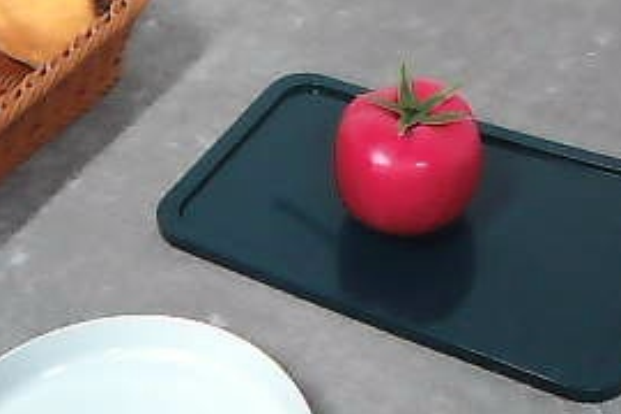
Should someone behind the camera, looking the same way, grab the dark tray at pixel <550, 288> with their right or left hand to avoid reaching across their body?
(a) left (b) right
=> b
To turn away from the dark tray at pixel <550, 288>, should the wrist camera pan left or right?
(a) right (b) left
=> b
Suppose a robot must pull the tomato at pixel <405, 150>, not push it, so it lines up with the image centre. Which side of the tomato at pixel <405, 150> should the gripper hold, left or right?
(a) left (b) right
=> a
